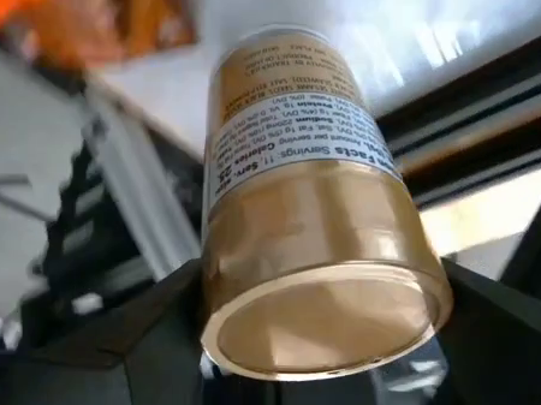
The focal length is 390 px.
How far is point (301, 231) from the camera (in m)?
0.086
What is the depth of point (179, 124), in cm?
21.6
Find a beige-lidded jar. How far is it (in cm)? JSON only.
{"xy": [308, 219], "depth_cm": 8.7}
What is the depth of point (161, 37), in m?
0.161
